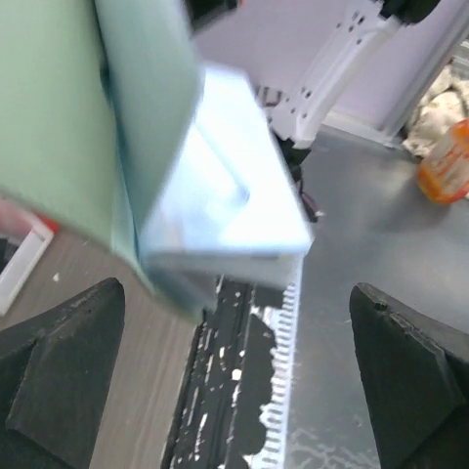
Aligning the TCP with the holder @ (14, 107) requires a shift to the left.
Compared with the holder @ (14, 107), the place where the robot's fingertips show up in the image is lower.
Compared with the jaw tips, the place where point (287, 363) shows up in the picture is lower.
